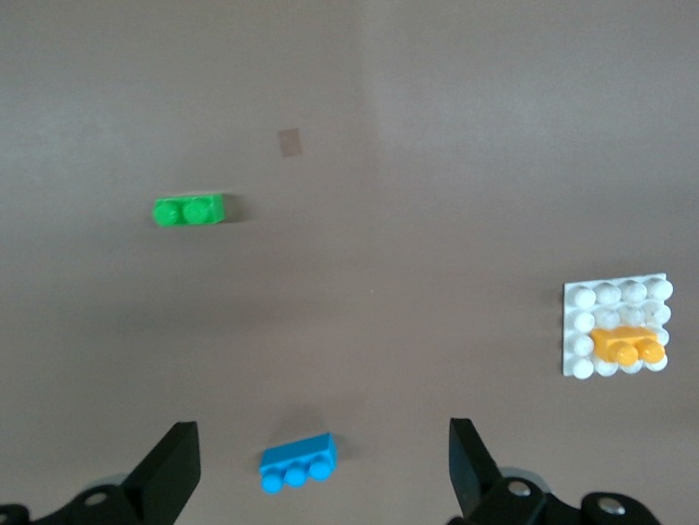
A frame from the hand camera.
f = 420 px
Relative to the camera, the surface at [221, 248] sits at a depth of 20.1in.
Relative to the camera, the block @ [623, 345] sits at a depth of 19.8in.
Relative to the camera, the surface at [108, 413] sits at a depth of 21.9in.
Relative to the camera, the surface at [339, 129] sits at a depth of 19.0in.
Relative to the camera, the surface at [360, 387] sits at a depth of 21.9in.
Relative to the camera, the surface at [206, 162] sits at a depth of 19.3in.
